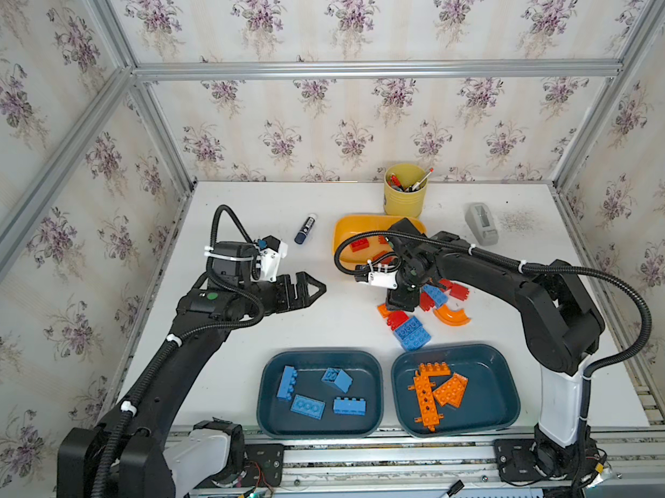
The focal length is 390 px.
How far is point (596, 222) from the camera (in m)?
1.13
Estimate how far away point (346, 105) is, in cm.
109.4
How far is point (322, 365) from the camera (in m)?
0.85
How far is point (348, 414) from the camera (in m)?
0.80
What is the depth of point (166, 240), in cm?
114.4
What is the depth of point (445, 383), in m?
0.82
